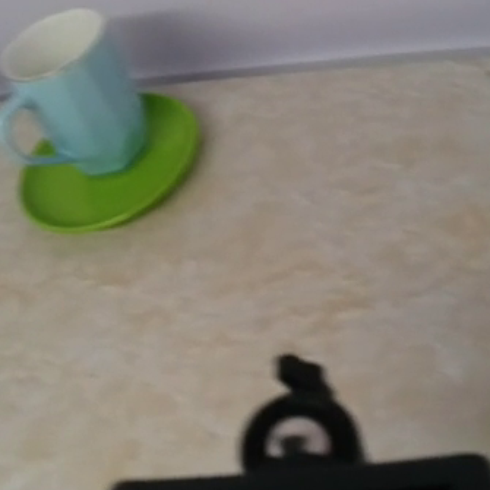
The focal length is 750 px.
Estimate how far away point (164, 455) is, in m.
0.400
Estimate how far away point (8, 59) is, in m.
0.531
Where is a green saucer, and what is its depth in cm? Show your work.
Position in the image: (65, 199)
Edges: (34, 220), (196, 121)
Size in pixels = √((196 − 34)² + (220 − 121)²) = 190 px
Physical size ≈ 14.5 cm
Distance from the camera = focal length × physical size ÷ size in pixels = 750 × 14.5 ÷ 190 = 57.2 cm
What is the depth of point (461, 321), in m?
0.405
